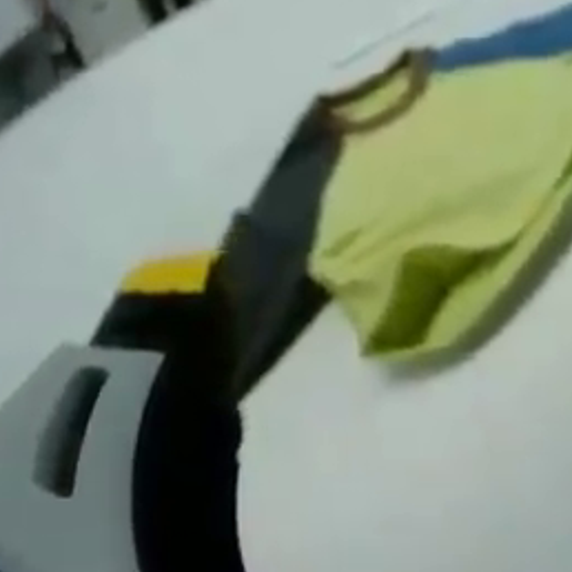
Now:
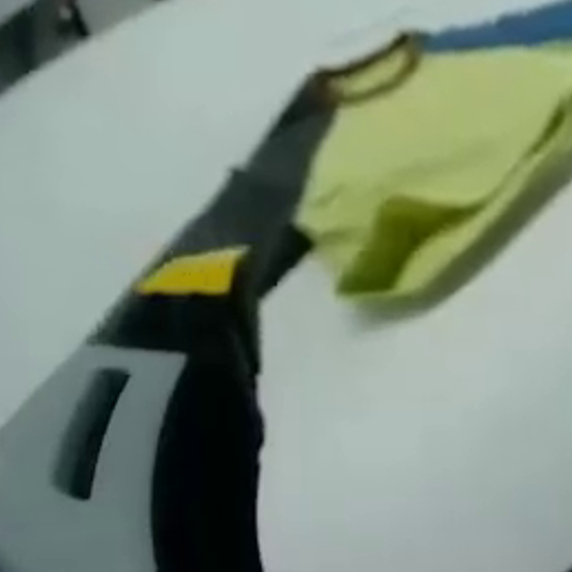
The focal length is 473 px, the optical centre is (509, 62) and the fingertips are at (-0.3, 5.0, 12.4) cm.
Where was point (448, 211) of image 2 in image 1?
[476, 254]
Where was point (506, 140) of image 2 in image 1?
[532, 166]
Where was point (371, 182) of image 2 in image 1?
[389, 225]
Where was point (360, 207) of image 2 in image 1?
[379, 255]
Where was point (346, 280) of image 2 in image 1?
[371, 337]
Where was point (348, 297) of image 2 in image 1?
[375, 355]
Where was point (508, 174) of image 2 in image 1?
[538, 205]
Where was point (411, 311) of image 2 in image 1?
[443, 365]
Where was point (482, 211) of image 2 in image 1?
[512, 251]
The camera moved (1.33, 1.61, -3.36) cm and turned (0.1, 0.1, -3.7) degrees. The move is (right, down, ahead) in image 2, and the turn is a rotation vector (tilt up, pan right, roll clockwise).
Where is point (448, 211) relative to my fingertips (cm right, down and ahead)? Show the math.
In image 1: (476, 254)
Lens distortion: too large to triangulate
Depth by eye ≈ 30.1 cm
Right of the camera ≈ -4.0 cm
Down from the camera ≈ 9.9 cm
From the fingertips = (right, down, depth) − fingertips = (-4.0, 9.9, 30.1) − (-0.3, 5.0, 12.4) = (-3.7, 4.9, 17.7) cm
Between the fingers? no
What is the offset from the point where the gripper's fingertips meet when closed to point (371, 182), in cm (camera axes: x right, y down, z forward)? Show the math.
In image 1: (389, 225)
Lens distortion: significant, but it mostly cancels in the depth
Corrected for the turn = (389, 225) rotated by (-0.1, -0.1, 3.7) degrees = (378, 218)
Parallax in y = 218 − 182 = 36 px
Pixels from centre = 218 − 62 = 156 px
Depth = (focal length × move down − pixels from centre × move ahead) / parallax = (473 × 1.61 − 156 × (-3.36)) / 36 = (761.53 − (-524.16)) / 36 = 1285.69 / 36 = 35.7 cm
Right of the camera ≈ -11.1 cm
Down from the camera ≈ 9.6 cm
From the fingertips = (right, down, depth) − fingertips = (-11.1, 9.6, 35.7) − (-0.3, 5.0, 12.4) = (-10.8, 4.6, 23.3) cm
Between the fingers? no
